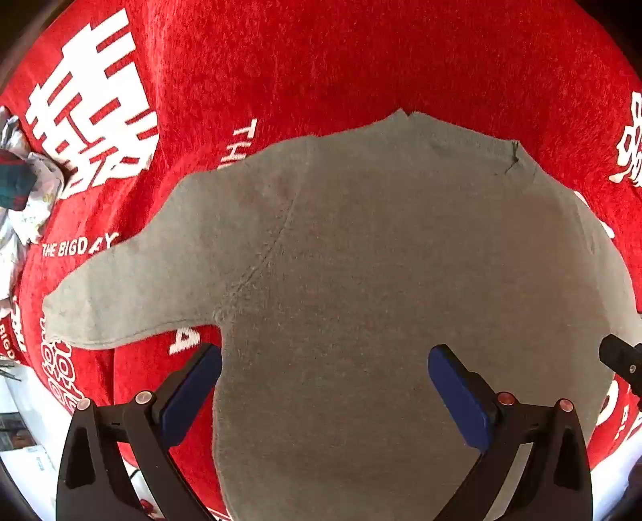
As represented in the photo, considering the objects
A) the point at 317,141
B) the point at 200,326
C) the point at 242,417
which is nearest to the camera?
the point at 242,417

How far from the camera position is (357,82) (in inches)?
6.95

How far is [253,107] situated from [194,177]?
0.094 metres

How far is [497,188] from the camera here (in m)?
0.181

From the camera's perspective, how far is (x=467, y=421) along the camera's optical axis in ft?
0.211

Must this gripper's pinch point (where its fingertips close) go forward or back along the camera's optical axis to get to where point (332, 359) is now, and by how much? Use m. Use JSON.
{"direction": "forward", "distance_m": 0.026}

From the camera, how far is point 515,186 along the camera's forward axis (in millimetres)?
179

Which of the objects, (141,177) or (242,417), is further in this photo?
(141,177)

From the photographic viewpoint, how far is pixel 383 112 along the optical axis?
0.657ft

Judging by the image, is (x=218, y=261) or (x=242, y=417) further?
(x=218, y=261)

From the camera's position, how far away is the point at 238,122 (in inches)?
8.74

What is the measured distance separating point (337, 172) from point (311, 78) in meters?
0.099

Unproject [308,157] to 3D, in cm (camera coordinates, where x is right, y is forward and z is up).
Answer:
(-1.2, 19.3, 9.7)

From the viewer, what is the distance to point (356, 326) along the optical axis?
6.36 inches

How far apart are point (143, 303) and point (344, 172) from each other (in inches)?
8.48

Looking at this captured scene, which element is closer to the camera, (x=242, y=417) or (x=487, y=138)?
(x=242, y=417)

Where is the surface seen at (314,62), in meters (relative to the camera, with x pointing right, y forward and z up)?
(-0.008, 0.159, 0.184)

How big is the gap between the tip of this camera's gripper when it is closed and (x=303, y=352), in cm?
3.5

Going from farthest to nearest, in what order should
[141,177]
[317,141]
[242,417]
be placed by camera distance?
1. [141,177]
2. [317,141]
3. [242,417]

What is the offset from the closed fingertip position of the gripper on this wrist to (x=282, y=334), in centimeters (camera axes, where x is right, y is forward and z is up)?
(-2.7, 3.0, -0.6)

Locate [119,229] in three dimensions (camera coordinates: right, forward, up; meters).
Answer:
(-0.247, 0.222, 0.053)

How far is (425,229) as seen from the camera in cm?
17.7

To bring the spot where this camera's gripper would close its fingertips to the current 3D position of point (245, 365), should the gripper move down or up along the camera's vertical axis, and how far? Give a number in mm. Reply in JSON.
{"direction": "down", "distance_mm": 28}

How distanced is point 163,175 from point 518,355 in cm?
43.0

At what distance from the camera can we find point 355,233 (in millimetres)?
178

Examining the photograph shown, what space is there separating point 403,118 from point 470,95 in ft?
0.250

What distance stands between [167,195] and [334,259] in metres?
0.209
